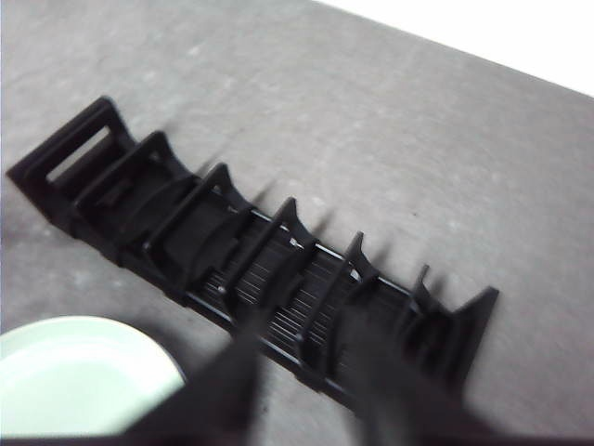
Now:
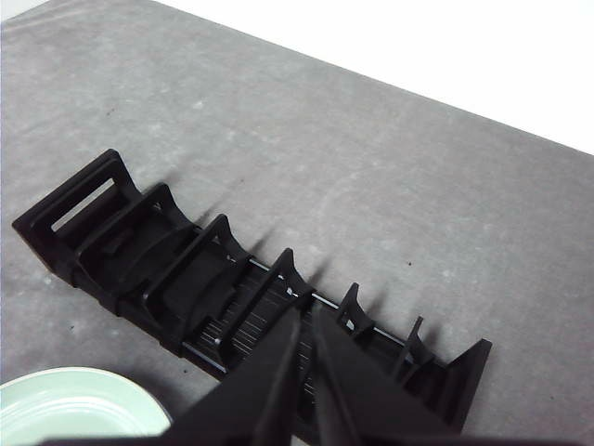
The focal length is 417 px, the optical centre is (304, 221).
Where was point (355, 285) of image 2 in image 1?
[360, 234]
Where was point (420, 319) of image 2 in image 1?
[426, 268]
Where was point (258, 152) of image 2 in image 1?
[258, 101]
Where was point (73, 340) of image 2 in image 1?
[76, 290]
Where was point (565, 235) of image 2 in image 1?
[575, 184]
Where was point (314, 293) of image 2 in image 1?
[317, 243]
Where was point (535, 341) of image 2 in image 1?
[541, 290]
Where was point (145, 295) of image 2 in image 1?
[146, 246]
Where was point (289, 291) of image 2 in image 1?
[292, 241]
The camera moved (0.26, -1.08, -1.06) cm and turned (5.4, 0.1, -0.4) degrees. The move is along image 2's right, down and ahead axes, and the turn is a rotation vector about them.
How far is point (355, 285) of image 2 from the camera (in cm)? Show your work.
Same point in image 1: (360, 234)
Lens distortion: small
Corrected for the turn = (360, 234) rotated by (-5.4, -0.1, 0.4) degrees = (359, 274)
Shift in y = 274 - 285 = -11 px
Pixels from centre = 274 - 221 = 53 px
Depth = (focal length * move down - pixels from centre * move ahead) / shift = (417 * (-1.08) - 53 * (-1.06)) / (-11) = (-450.36 - (-56.18)) / (-11) = -394.18 / (-11) = 35.8 cm
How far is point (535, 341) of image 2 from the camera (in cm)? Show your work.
Same point in image 1: (541, 290)
Lens distortion: small
Corrected for the turn = (541, 290) rotated by (-5.4, -0.1, 0.4) degrees = (544, 333)
Shift in x = 544 - 535 = 9 px, too small to triangulate
Estimated depth ~ 39.8 cm
